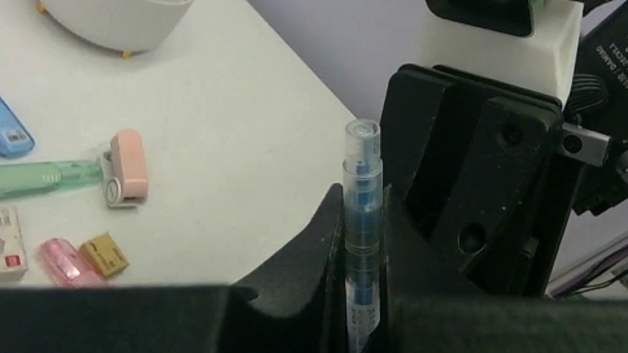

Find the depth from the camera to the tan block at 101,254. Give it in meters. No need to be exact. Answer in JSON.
{"value_m": 0.40}
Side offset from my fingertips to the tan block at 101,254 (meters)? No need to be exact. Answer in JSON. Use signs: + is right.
{"right_m": -0.22}
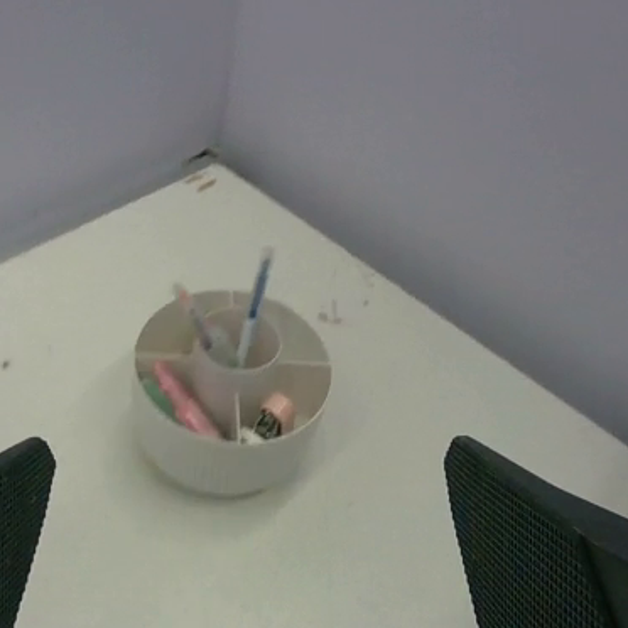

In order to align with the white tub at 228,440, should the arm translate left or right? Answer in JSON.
{"value": "left"}
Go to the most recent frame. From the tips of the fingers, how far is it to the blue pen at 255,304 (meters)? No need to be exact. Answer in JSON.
{"value_m": 0.34}
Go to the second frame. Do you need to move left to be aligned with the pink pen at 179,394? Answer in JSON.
{"value": true}
